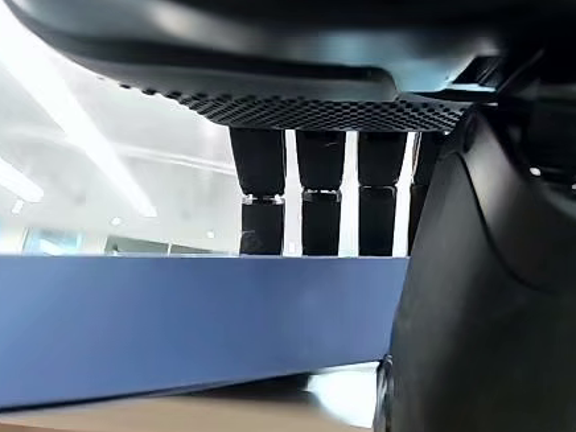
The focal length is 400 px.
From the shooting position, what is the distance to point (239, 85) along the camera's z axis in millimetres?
66

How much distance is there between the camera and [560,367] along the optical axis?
0.062 metres

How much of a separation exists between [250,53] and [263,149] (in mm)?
88

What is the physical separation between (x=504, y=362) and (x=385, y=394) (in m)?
0.033

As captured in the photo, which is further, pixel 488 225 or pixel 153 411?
pixel 153 411

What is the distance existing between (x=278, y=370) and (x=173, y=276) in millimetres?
39

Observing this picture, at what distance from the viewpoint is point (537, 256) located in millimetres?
55

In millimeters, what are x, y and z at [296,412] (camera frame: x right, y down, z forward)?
(3, 58, 122)

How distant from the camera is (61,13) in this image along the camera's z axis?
59 millimetres

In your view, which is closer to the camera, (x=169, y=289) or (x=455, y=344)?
(x=455, y=344)

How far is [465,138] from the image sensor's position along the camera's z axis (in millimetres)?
61

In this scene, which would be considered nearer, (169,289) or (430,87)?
(430,87)

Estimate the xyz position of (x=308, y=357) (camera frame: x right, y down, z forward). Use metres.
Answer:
(0.006, 0.042, 0.121)

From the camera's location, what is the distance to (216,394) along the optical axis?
12.5 centimetres

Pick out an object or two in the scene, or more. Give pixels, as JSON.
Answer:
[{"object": "blue folder", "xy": [115, 325]}]

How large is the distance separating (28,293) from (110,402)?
3.3cm

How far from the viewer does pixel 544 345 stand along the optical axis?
6.1 cm

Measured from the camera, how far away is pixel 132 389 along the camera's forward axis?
110 millimetres
